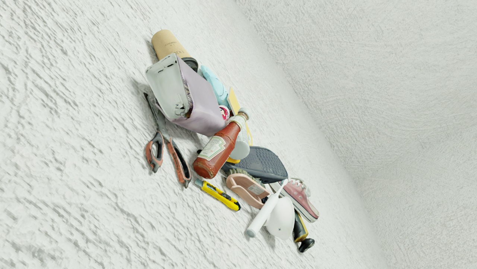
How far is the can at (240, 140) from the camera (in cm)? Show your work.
Opposite edges: (237, 114), (240, 159)
Actual size across the line of sight ≈ 12.1 cm
Size in the image = √((240 - 237)² + (159 - 114)²) = 45 px
Focal length ≈ 340 px
Depth = focal length · actual size / size in the image = 340 · 12.1 / 45 = 91.4 cm
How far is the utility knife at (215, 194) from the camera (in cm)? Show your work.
Opposite edges: (195, 180), (240, 208)
Actual size across the line of sight ≈ 12.4 cm
Size in the image = √((240 - 195)² + (208 - 180)²) = 53 px
Depth = focal length · actual size / size in the image = 340 · 12.4 / 53 = 79.5 cm
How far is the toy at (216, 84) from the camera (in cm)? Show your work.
Opposite edges: (202, 65), (230, 109)
Actual size across the line of sight ≈ 17.0 cm
Size in the image = √((230 - 202)² + (109 - 65)²) = 52 px
Depth = focal length · actual size / size in the image = 340 · 17.0 / 52 = 111.2 cm
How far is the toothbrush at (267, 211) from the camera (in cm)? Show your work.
Opposite edges: (288, 180), (248, 236)
Actual size across the line of sight ≈ 18.1 cm
Size in the image = √((288 - 248)² + (236 - 180)²) = 69 px
Depth = focal length · actual size / size in the image = 340 · 18.1 / 69 = 89.2 cm
